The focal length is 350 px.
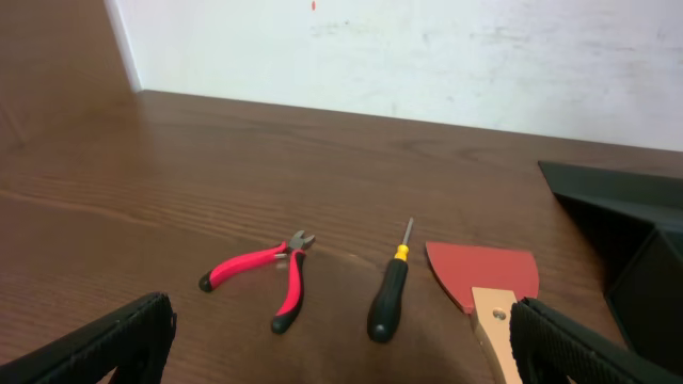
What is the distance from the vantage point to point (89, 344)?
0.215 feet

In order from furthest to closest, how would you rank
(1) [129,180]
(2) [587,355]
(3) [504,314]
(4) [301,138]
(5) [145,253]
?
(4) [301,138]
(1) [129,180]
(5) [145,253]
(3) [504,314]
(2) [587,355]

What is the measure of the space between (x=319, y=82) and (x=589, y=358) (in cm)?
57.8

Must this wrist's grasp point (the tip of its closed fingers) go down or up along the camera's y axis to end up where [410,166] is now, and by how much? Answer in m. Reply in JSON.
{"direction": "up", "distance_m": 0.069}

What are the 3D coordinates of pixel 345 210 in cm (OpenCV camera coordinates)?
(0.1, 2.0, 38.6)

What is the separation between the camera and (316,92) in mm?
604

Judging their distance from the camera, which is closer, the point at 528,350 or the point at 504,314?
the point at 528,350

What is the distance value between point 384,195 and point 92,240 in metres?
0.308

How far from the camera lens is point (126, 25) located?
24.19 inches

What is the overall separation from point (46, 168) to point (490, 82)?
0.632 metres

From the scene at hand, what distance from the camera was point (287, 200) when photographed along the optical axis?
15.79 inches

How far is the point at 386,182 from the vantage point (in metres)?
0.436

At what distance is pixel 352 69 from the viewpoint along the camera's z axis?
568 millimetres

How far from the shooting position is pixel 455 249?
0.325 meters

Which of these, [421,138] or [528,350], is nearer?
[528,350]

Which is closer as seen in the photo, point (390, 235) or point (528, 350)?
point (528, 350)

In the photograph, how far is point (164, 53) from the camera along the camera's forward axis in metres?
0.630

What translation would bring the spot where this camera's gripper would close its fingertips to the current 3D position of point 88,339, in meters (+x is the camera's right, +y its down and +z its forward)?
(-0.048, -0.005, -0.029)

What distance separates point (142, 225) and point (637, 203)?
1.840 ft

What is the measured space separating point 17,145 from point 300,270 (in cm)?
47.4

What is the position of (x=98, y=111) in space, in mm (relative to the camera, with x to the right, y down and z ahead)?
(-427, -142, 596)

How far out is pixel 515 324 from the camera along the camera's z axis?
94 mm

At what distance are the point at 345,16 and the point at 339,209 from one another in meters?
0.317

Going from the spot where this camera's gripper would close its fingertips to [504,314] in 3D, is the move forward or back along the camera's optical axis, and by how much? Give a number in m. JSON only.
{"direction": "forward", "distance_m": 0.166}

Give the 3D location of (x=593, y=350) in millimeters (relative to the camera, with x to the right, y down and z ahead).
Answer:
(48, 30, 66)

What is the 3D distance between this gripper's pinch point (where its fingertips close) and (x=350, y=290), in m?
0.207

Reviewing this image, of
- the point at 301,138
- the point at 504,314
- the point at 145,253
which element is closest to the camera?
the point at 504,314
